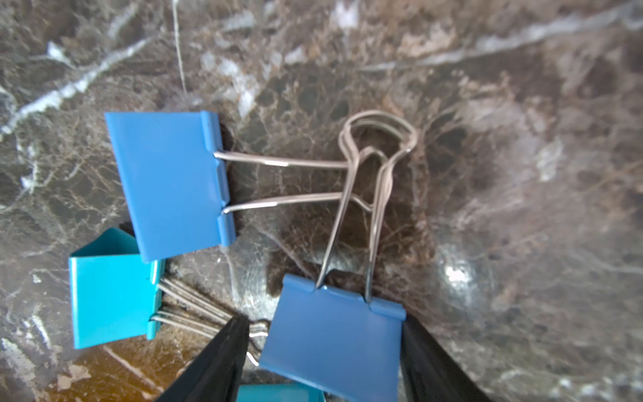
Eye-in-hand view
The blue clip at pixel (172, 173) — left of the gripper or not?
yes

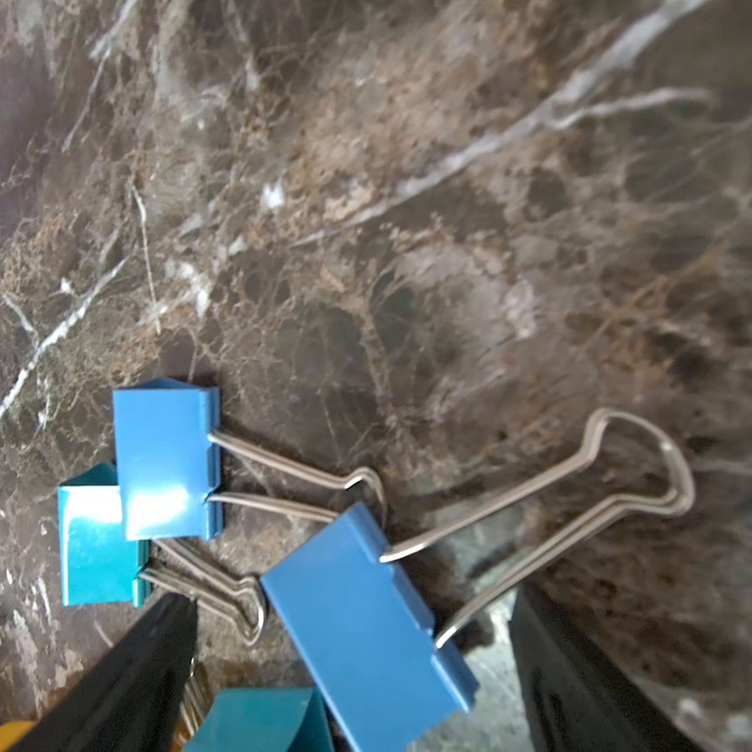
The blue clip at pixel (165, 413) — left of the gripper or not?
yes

